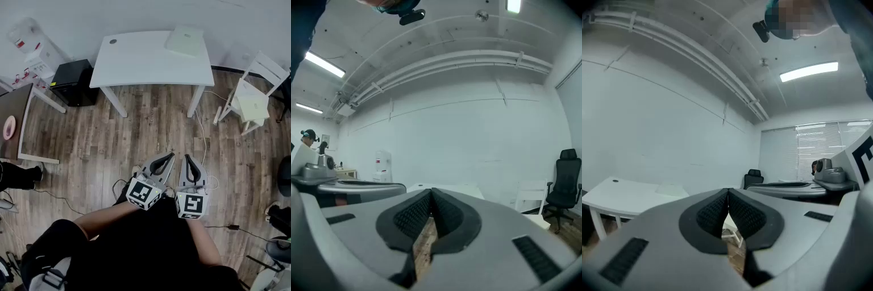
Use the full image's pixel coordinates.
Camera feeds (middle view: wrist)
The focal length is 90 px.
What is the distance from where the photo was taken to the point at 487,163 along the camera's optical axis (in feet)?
4.08

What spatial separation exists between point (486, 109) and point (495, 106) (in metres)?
0.18

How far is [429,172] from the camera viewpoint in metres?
1.49

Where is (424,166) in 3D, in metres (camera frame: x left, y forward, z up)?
(0.210, 1.521, -0.378)

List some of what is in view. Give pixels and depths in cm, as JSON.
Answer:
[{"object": "table", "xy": [467, 187], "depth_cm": 102.9}]

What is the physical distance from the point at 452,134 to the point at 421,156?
0.68m

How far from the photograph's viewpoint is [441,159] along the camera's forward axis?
145.1 cm

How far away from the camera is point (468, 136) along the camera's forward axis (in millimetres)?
1370

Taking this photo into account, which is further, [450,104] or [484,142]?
[450,104]

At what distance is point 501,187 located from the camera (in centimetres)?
112.8

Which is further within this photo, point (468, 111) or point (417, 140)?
point (417, 140)

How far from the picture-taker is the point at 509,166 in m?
1.14

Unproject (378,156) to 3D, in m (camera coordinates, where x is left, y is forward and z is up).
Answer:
(1.194, 1.555, -0.221)

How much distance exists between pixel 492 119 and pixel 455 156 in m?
0.89

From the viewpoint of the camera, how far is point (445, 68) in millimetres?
1250

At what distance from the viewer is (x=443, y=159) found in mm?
1444

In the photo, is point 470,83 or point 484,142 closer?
point 484,142

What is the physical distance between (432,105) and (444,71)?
99.1 cm
